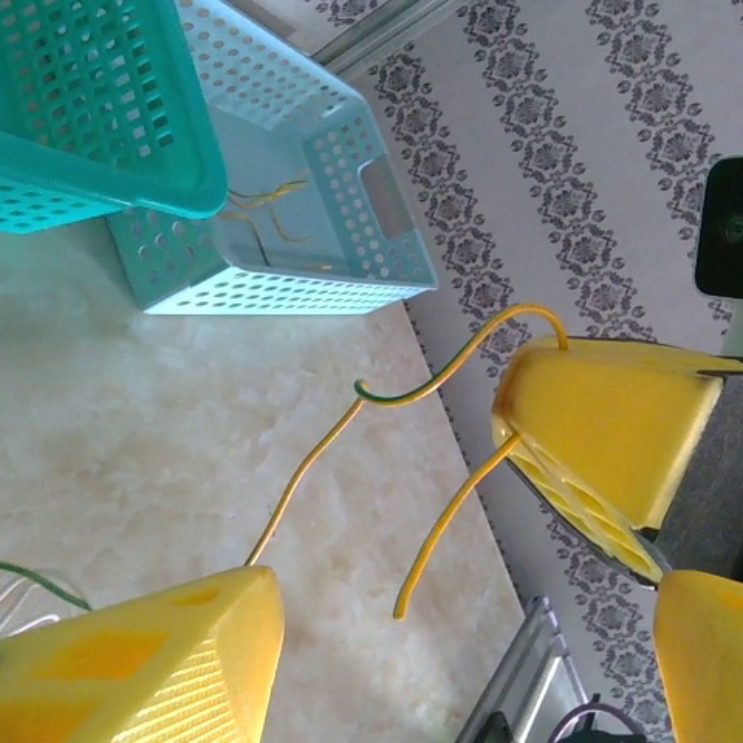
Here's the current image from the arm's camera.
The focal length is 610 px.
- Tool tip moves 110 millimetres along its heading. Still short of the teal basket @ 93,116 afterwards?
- yes
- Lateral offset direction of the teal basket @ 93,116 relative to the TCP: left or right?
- left
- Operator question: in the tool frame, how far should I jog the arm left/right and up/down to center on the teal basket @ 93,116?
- left: 194 millimetres, up: 56 millimetres
